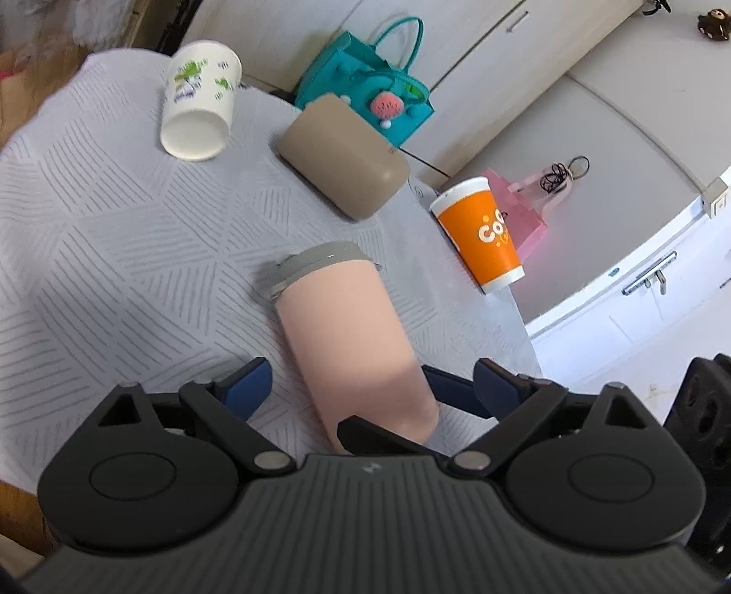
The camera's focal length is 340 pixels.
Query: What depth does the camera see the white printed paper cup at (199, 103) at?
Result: approximately 7.1 inches
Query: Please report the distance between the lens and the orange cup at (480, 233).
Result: approximately 15.4 inches
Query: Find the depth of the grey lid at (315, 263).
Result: approximately 6.7 inches
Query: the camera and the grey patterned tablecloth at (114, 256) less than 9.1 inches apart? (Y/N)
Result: Y
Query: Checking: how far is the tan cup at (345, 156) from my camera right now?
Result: approximately 10.3 inches
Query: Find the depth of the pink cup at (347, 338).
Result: approximately 6.3 inches
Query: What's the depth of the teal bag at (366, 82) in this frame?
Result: approximately 25.6 inches
